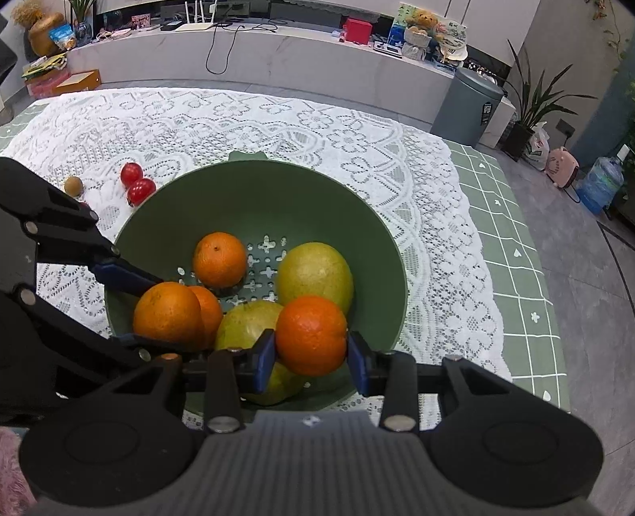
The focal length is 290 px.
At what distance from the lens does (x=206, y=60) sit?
128.4 cm

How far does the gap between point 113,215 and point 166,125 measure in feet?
0.638

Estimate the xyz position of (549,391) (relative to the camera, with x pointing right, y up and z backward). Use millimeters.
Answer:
(265, -148, -239)

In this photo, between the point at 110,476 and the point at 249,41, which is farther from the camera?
the point at 249,41

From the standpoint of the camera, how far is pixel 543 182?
4.679ft

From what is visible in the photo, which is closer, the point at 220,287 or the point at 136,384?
the point at 136,384

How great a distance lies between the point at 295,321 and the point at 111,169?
0.360m

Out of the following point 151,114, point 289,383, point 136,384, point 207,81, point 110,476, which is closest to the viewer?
point 110,476

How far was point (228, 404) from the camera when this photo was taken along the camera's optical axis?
6.3 cm

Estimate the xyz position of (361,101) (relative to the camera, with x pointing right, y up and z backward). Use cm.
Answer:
(23.5, 82.7, -142.9)

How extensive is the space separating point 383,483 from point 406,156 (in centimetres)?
45.1

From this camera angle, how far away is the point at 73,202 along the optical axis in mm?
128

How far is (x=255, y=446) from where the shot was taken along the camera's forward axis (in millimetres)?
46

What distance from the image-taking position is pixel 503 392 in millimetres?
63

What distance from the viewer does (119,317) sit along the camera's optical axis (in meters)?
0.150

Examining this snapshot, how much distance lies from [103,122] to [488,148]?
1.794m

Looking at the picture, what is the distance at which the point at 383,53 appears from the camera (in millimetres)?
1208

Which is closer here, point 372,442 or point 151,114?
point 372,442

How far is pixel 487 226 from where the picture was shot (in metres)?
0.373

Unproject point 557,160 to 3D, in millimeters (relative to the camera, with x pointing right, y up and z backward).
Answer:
(1538, 640, -1388)

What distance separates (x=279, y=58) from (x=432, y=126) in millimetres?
861

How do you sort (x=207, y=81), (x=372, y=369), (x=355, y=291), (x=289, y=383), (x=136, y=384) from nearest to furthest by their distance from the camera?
1. (x=136, y=384)
2. (x=372, y=369)
3. (x=289, y=383)
4. (x=355, y=291)
5. (x=207, y=81)

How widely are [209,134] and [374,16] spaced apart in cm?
150.6
